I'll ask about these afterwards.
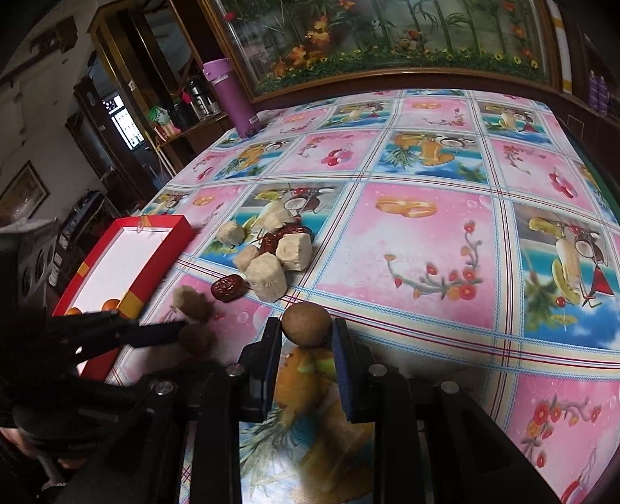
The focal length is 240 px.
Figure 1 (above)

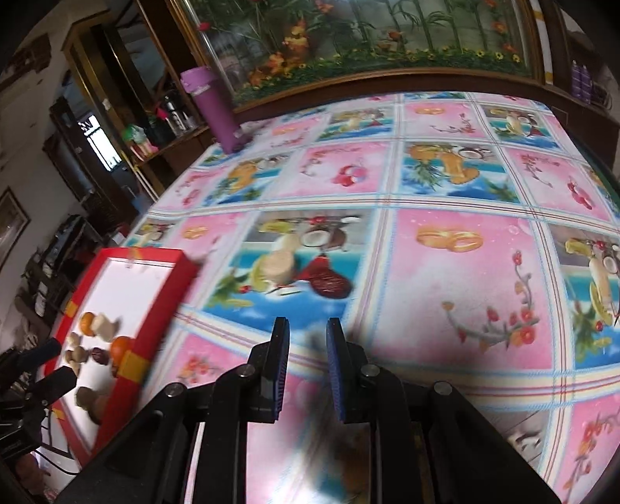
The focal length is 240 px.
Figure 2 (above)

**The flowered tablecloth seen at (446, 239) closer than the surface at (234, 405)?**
no

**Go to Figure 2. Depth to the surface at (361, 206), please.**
about 0.213 metres

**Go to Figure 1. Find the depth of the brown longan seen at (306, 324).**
about 0.110 metres

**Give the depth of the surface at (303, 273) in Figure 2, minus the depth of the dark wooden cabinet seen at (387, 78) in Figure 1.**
-0.696 metres

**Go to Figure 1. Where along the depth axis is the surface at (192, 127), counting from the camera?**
about 1.433 metres

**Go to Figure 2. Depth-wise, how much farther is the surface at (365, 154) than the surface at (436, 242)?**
about 0.118 metres

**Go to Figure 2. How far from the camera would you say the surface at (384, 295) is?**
about 0.148 metres

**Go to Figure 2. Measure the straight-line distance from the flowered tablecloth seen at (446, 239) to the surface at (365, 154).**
about 0.168 metres

